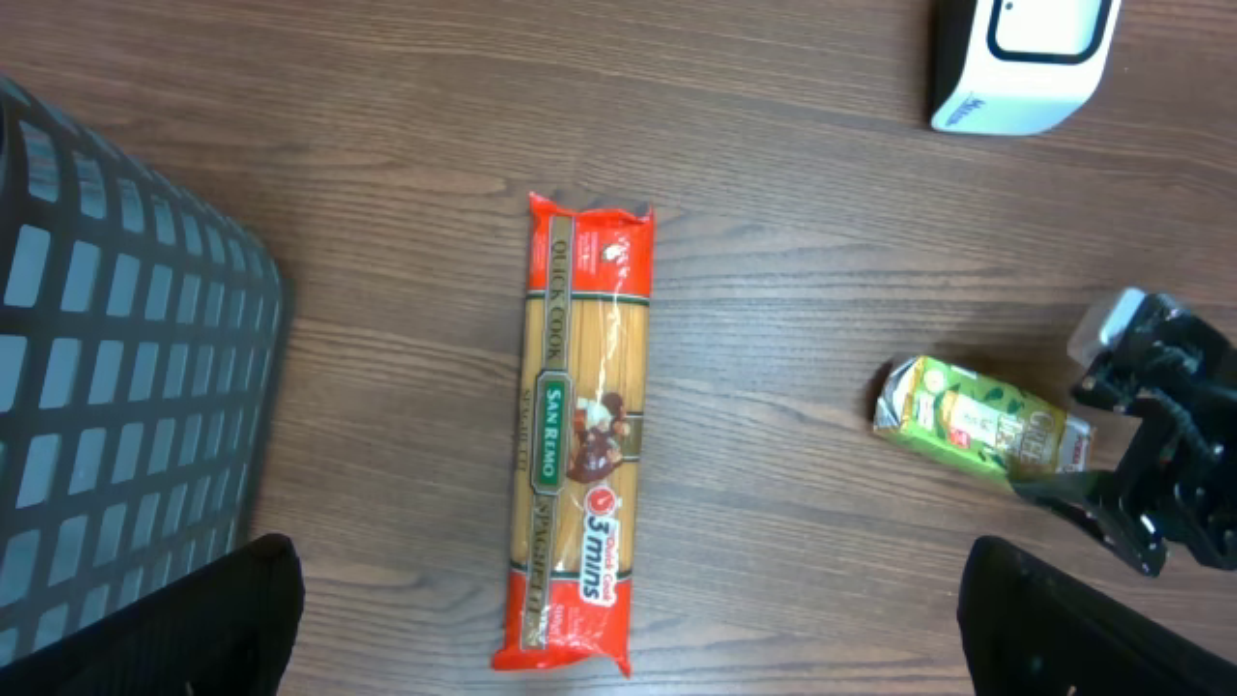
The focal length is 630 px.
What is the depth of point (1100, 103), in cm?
45.9
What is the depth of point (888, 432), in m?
0.423
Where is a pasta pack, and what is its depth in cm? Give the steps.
Location: (590, 267)
Edge pixels: (518, 431), (640, 438)
Size in the image = sqrt((640 - 518)^2 + (438 - 431)^2) = 122 px
Real size ≈ 8.1 cm
Depth = focal length * real size / size in the image = 630 * 8.1 / 122 = 41.8 cm
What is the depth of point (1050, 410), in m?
0.408
